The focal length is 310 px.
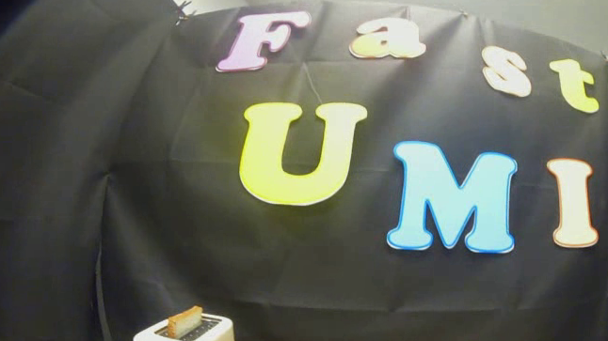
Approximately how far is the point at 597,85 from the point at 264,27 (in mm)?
1234

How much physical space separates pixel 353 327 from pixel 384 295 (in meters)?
0.112

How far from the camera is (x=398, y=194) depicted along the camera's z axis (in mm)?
681

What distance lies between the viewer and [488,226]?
2.049 ft

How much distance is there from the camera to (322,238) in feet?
2.205

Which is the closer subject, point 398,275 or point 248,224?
point 398,275

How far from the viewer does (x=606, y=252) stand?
54.1cm

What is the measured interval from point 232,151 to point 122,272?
1.608 feet

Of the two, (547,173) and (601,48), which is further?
(601,48)

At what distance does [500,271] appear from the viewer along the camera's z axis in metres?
0.584

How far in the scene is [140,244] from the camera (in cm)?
73.6

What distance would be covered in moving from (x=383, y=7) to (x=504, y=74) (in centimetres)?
49.7

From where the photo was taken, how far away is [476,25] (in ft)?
2.912

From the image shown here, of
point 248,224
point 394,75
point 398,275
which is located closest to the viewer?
point 398,275

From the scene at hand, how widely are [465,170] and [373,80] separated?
376mm

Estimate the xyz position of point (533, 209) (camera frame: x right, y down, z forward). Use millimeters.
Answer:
(578, 87, 627)

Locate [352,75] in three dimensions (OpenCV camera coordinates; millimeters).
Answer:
(118, -311, 829)

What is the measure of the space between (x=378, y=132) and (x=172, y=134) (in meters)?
0.555

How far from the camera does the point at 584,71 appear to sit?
2.547 ft

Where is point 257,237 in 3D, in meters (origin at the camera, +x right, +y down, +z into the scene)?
(-0.111, 0.170, 0.694)

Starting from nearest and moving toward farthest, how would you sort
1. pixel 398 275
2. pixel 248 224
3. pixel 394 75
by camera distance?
pixel 398 275 < pixel 248 224 < pixel 394 75

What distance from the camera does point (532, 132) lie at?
70.6cm
